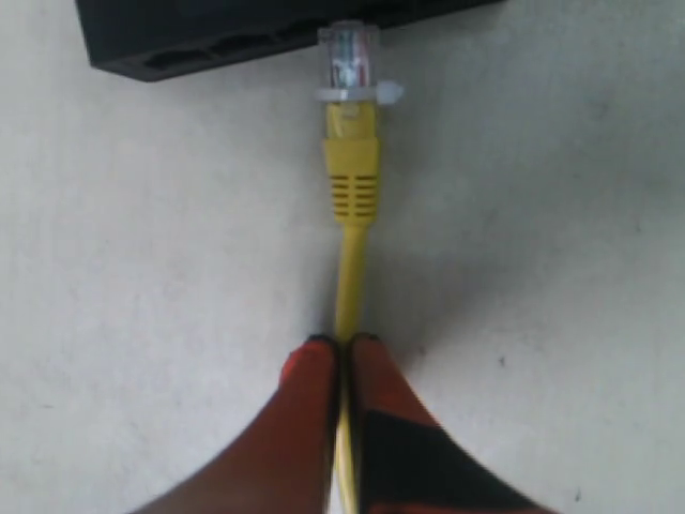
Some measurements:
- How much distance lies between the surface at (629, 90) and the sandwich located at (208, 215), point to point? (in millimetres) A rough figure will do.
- not in view
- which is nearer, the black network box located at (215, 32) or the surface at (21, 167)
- the black network box located at (215, 32)
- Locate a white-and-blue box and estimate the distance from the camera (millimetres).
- white-and-blue box not visible
